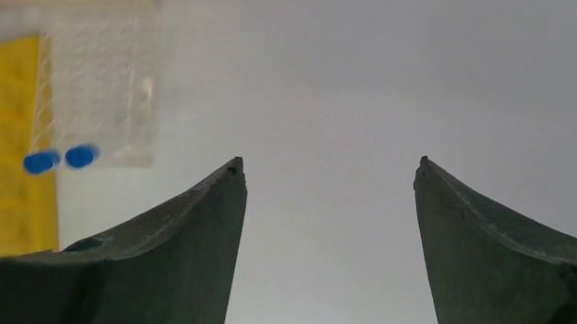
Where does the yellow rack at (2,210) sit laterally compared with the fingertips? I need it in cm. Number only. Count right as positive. -24.9
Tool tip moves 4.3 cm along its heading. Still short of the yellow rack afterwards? Yes.
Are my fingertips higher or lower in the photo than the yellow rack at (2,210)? Higher.
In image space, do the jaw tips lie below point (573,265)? No.
